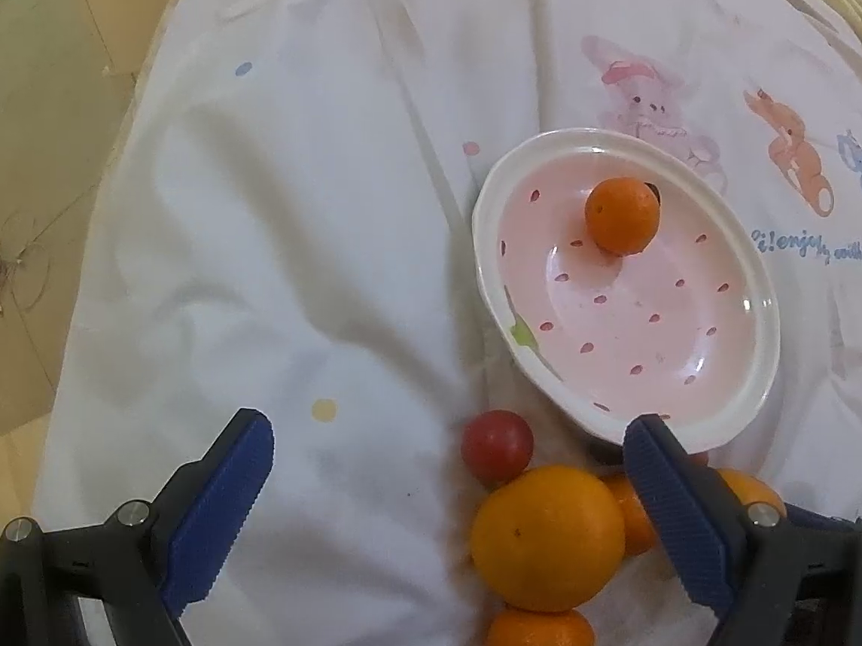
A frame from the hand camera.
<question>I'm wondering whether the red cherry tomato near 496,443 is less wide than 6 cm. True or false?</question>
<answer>True</answer>
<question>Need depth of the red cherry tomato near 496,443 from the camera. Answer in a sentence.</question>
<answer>The red cherry tomato near 496,443 sits about 18.1 cm away.</answer>
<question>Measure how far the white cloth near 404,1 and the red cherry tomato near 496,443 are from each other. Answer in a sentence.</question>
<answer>It comes to 29.6 cm.</answer>
